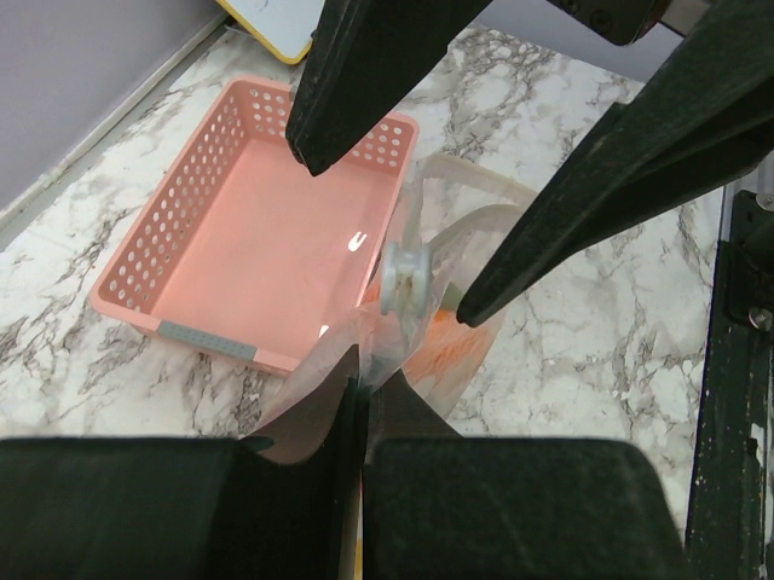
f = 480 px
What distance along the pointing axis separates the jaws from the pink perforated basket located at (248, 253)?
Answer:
approximately 27.4 centimetres
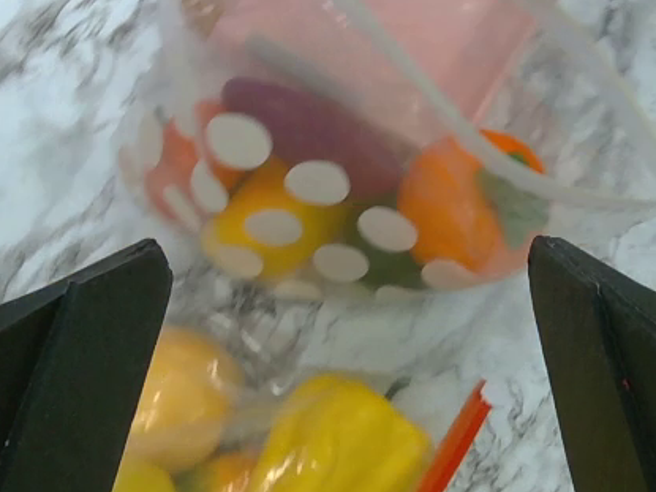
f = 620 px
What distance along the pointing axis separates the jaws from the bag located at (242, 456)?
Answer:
approximately 0.9 centimetres
